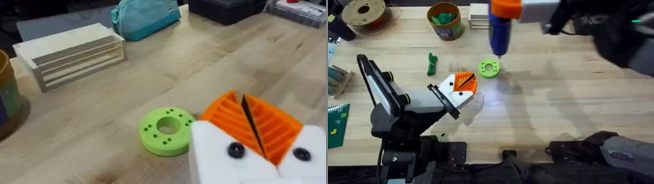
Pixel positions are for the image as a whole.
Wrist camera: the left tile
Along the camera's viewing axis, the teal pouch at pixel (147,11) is 63.2 centimeters out.
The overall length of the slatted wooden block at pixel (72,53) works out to 18.5 centimeters.
